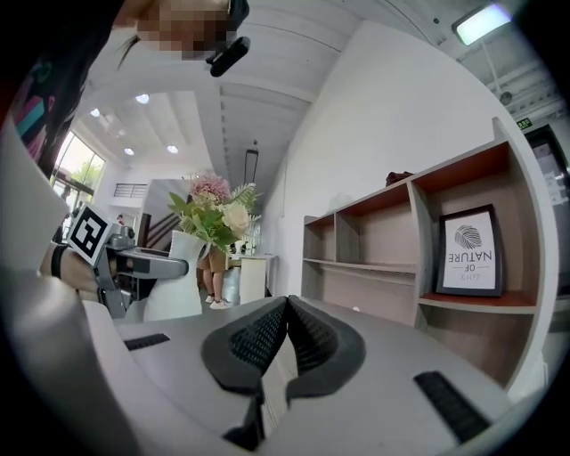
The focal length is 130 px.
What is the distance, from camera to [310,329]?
7.5 centimetres

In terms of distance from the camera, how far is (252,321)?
6.6 cm

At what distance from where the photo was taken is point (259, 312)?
0.251ft

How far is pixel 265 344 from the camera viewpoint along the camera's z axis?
0.071 metres

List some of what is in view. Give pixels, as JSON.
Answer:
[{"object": "flowers", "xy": [211, 214]}]

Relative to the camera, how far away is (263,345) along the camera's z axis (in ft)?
0.226

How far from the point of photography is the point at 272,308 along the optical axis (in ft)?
0.273

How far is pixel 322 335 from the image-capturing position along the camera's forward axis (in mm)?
64

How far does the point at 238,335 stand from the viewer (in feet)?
0.182
